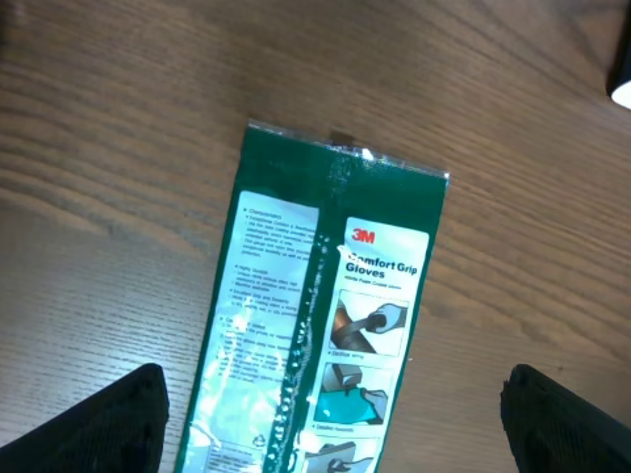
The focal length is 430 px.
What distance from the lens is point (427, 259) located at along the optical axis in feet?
0.962

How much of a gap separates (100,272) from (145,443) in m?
0.202

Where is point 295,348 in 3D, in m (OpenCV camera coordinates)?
(-0.013, 0.071, 0.273)

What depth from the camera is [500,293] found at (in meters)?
0.318

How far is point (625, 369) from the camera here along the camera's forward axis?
0.348m

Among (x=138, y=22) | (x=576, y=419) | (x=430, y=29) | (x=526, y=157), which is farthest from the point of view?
(x=526, y=157)

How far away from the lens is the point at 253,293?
269 mm

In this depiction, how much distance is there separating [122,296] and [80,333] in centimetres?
3.3

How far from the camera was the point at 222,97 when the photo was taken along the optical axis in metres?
0.269

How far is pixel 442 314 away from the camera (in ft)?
1.017

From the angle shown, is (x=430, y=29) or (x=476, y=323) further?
(x=476, y=323)

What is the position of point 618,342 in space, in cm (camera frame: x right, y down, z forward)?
(25.5, 8.9, 34.4)

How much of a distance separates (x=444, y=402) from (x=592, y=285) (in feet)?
0.507

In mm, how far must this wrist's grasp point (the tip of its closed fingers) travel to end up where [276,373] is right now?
187

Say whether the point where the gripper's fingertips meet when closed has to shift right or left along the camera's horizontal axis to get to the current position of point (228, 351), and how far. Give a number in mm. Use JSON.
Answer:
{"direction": "left", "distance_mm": 58}

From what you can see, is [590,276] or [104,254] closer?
[104,254]

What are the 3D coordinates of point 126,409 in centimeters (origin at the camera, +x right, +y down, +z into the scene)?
(-3.4, 3.2, 7.9)

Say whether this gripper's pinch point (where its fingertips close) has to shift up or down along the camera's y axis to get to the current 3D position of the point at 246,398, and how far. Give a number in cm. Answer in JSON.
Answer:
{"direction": "down", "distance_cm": 6.9}

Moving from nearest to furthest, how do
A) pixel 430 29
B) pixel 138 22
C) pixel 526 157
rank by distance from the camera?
pixel 138 22 → pixel 430 29 → pixel 526 157

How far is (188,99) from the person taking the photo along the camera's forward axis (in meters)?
0.266

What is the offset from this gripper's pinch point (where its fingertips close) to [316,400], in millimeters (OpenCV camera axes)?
(-3, 72, 180)

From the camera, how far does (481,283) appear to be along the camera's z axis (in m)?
0.315

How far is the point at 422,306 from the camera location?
0.307m

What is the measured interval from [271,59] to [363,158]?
86 millimetres

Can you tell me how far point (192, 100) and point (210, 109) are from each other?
0.012 metres

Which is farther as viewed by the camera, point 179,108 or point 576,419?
point 179,108

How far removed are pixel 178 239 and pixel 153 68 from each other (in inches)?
4.10
